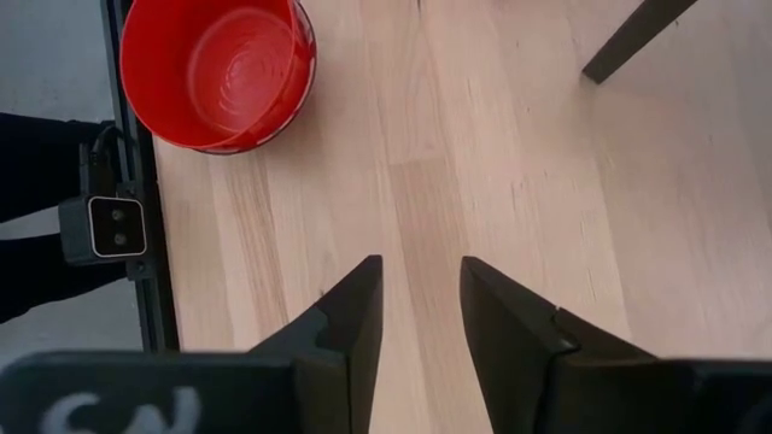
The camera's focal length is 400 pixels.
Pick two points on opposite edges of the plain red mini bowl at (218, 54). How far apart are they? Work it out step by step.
Physical size ≈ 12.1 cm
Edges: (122, 76), (313, 76)
Size in the image = 313 − 122 = 191 px
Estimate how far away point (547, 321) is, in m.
0.069
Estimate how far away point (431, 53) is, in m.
0.293
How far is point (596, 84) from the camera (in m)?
0.275
